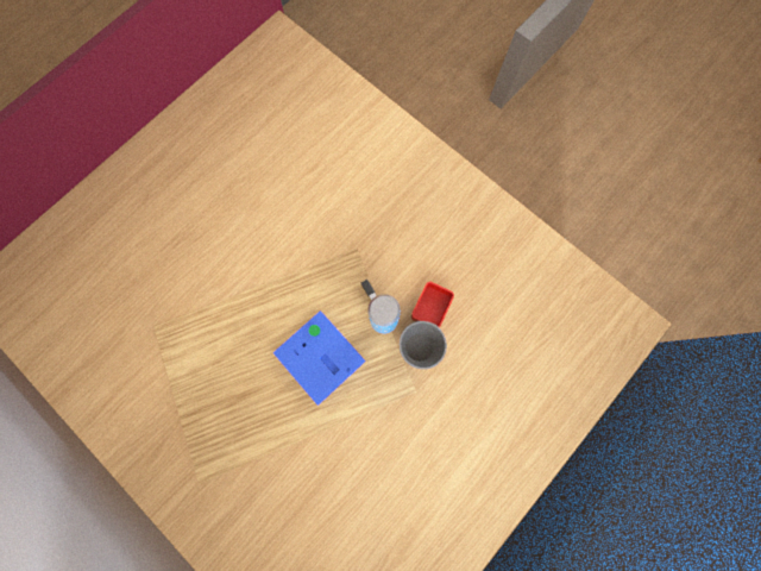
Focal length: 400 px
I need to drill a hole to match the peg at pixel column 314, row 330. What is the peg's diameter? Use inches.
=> 0.8 in
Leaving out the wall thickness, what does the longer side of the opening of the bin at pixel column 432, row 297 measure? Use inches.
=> 2.8 in
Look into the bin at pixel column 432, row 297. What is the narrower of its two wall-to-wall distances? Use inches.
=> 2.1 in
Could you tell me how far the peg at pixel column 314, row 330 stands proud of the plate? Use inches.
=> 0.3 in
